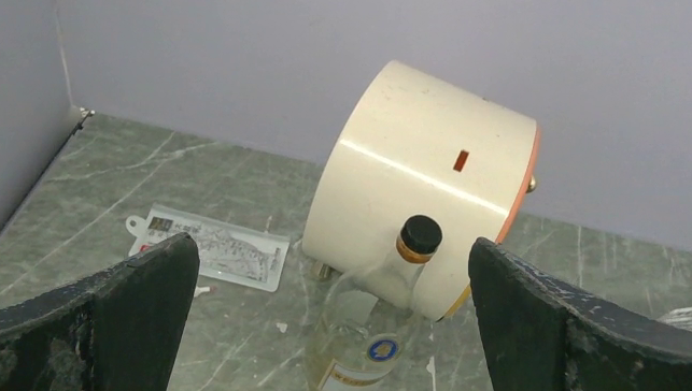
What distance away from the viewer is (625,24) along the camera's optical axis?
53.0cm

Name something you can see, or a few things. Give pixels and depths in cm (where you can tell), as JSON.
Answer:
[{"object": "upright clear bottle", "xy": [370, 337]}, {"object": "printed card", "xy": [209, 245], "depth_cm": 56.6}]

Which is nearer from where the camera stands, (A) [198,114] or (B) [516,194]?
(B) [516,194]

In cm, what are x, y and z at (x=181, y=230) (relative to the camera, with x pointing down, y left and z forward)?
(4.2, 20.0, 56.7)

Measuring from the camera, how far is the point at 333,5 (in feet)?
1.80

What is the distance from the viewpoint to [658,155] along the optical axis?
0.66 metres

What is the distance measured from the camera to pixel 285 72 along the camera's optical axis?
24.14 inches

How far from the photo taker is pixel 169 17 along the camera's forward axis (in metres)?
0.57

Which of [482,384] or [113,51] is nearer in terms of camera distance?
[482,384]

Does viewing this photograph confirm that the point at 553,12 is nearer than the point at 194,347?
No

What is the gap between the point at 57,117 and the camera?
63.9cm

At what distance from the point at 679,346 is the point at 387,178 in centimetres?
35.1

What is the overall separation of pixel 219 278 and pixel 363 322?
0.23 m

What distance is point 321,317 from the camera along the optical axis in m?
0.41

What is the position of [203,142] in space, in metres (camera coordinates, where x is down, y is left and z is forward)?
(-0.078, 0.207, 0.679)

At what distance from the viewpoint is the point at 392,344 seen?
1.254 feet

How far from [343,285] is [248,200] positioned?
0.28 metres

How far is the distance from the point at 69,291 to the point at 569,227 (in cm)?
78.6
